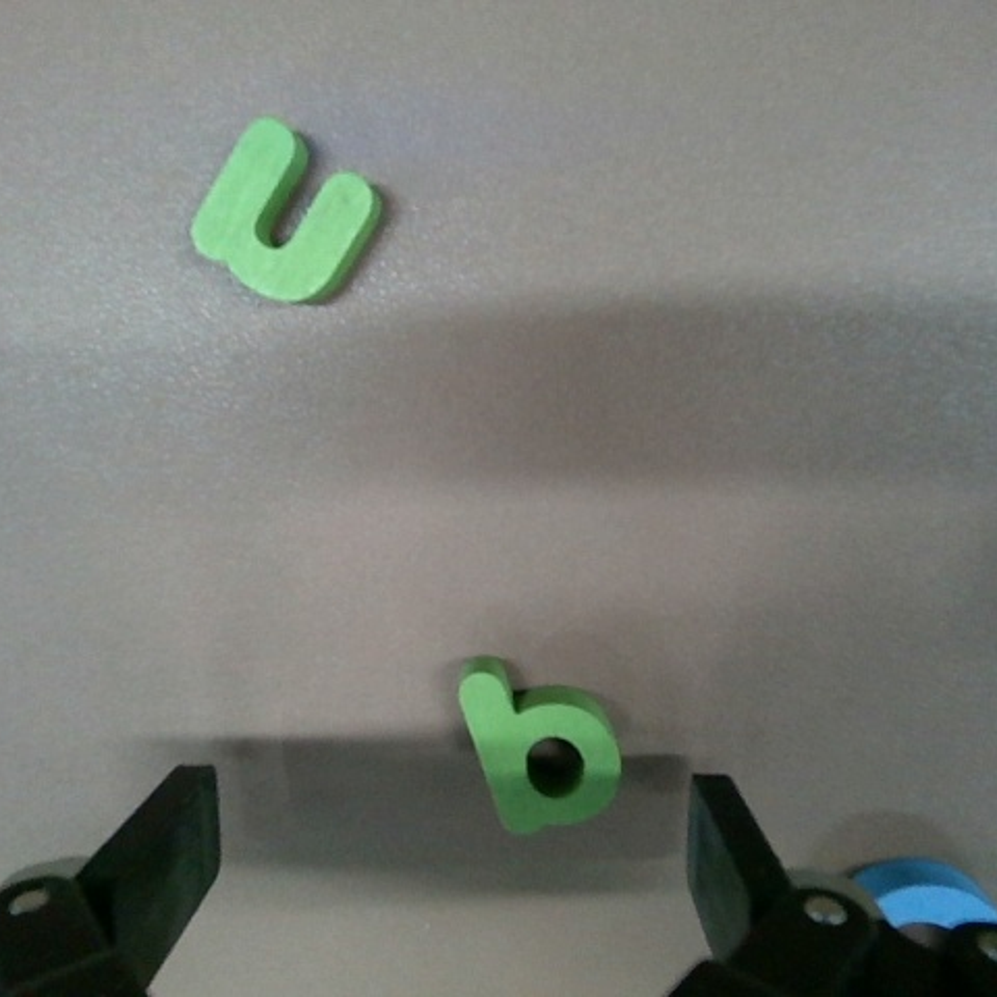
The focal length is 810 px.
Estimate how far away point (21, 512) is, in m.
0.145
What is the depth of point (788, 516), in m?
0.140
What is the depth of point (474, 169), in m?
0.131
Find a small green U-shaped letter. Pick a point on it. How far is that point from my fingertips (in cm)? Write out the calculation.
Where the fingertips would meet: pixel (454, 811), depth ~ 16.4 cm
Small green U-shaped letter: pixel (260, 175), depth ~ 12.5 cm
Ahead = object depth - fingertip depth = 12.5 - 16.4 = -3.9 cm
Right of the fingertips ~ -2.8 cm
Down from the fingertips ~ -11.4 cm
Distance = sqrt(ahead**2 + right**2 + down**2) = sqrt((-3.9)**2 + (-2.8)**2 + (-11.4)**2) = 12.4 cm
